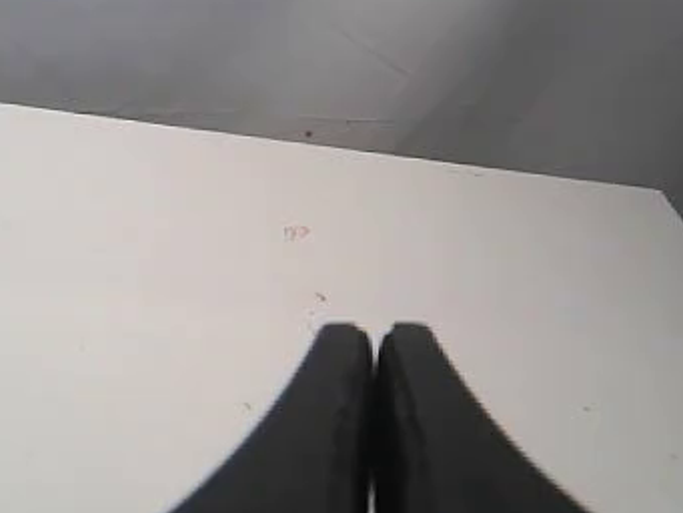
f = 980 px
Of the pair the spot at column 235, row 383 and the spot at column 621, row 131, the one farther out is the spot at column 621, row 131.
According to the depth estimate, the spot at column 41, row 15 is 0.925 m from the camera.
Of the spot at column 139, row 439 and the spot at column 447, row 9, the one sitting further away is the spot at column 447, row 9.
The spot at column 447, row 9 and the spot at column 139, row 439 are 0.647 m apart.
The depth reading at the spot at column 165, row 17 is 0.936 m.
